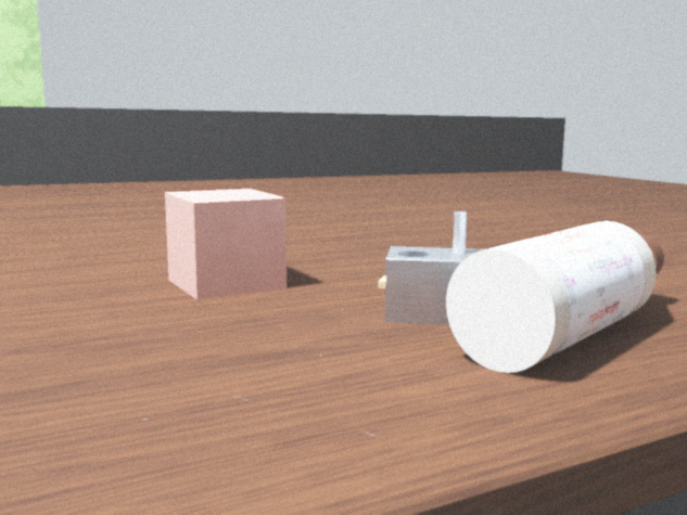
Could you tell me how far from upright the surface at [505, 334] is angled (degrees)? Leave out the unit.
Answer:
0
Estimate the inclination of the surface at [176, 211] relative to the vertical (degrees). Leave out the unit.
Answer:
0
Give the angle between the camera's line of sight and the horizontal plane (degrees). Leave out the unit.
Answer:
11
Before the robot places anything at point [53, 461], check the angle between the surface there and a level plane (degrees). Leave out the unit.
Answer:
0
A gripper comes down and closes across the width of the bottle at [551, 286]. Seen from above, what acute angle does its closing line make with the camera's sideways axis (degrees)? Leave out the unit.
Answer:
44
